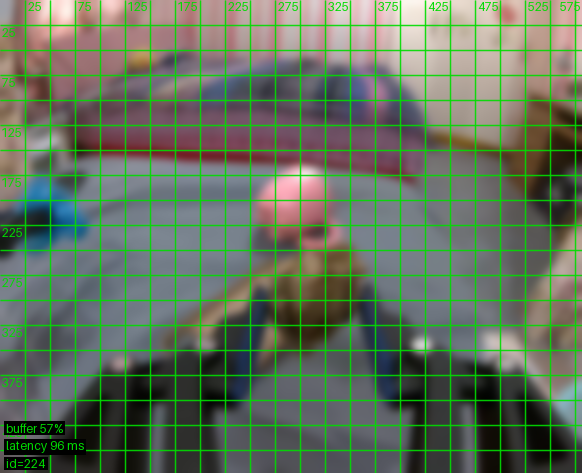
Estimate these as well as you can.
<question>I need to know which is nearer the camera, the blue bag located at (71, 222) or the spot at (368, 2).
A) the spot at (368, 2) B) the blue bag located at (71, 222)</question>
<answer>B</answer>
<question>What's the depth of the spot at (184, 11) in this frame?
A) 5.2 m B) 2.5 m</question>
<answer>B</answer>
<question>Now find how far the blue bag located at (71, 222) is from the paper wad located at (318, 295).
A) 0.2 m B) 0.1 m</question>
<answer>A</answer>
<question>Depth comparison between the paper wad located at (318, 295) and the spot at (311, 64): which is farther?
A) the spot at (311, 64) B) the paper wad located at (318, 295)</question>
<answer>A</answer>
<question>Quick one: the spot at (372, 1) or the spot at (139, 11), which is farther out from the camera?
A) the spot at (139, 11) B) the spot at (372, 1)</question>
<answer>B</answer>
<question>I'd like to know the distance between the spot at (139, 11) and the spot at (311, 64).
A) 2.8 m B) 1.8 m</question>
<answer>B</answer>
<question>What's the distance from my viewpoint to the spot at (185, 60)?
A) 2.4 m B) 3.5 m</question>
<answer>A</answer>
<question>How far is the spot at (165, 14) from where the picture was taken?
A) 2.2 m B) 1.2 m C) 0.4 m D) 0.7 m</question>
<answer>A</answer>
